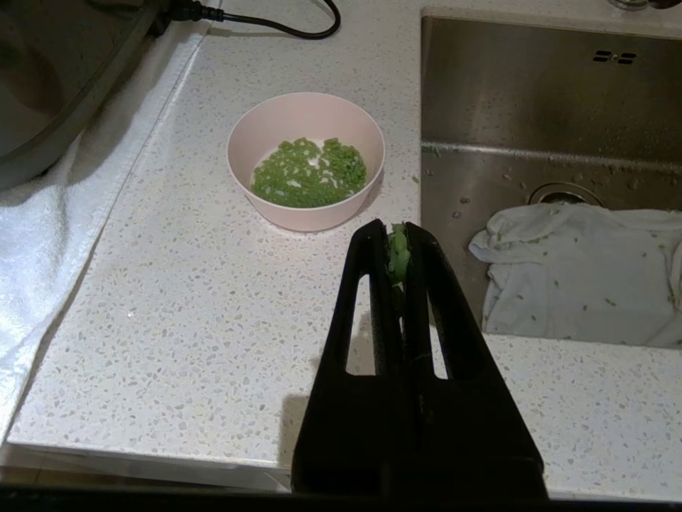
[request] Need the closer of pixel (x=625, y=212) and pixel (x=30, y=397) to the camera. Use a full sentence.
[reply] Between pixel (x=625, y=212) and pixel (x=30, y=397), the one closer to the camera is pixel (x=30, y=397).
[request] Compare the depth of pixel (x=389, y=201) and pixel (x=115, y=429); which is closer to the camera? Use a full sentence.
[reply] Of pixel (x=389, y=201) and pixel (x=115, y=429), nearest the camera position is pixel (x=115, y=429).
[request] Which one is closer to the lens, pixel (x=221, y=113) or pixel (x=118, y=400), in this image? Use a full sentence.
[reply] Between pixel (x=221, y=113) and pixel (x=118, y=400), the one that comes first in depth is pixel (x=118, y=400).
[request] From the camera, how far is pixel (x=124, y=387)? Use a full sentence.
[reply] The depth of pixel (x=124, y=387) is 288 mm.
